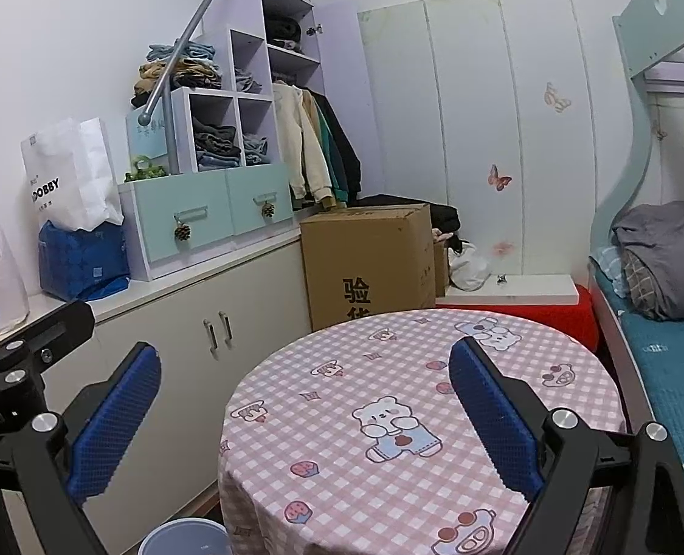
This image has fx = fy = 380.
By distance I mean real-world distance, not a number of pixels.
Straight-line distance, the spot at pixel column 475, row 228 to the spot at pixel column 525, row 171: 0.4 meters.
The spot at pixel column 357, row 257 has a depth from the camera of 1.4 meters.
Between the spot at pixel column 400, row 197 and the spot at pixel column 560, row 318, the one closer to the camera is the spot at pixel column 560, row 318.
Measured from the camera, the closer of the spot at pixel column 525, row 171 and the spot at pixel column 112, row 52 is the spot at pixel column 112, row 52.
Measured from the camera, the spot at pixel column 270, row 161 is 1.5 meters away.
